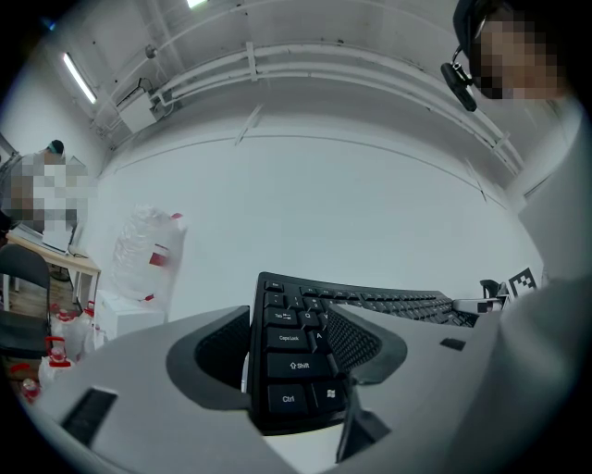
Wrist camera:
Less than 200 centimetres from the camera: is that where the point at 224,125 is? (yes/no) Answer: yes
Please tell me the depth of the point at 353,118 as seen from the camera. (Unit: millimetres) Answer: 1114 millimetres
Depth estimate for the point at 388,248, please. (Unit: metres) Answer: 0.623 metres
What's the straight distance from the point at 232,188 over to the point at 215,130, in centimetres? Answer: 98.0 centimetres
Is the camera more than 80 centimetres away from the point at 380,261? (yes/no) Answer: no
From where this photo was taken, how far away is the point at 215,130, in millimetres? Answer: 1126 millimetres
